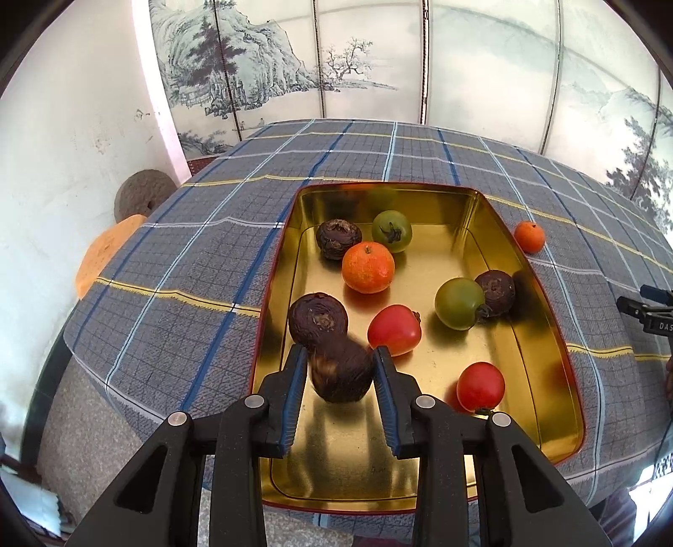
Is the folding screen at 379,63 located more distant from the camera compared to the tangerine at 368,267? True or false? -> True
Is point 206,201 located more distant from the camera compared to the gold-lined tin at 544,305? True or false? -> True
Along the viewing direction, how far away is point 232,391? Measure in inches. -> About 6.0 inches.
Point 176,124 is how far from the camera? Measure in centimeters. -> That's 113.9 centimeters.
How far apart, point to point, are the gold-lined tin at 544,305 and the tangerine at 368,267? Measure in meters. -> Best guess: 0.127 meters.
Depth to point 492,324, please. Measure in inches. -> I'd say 6.8 inches.
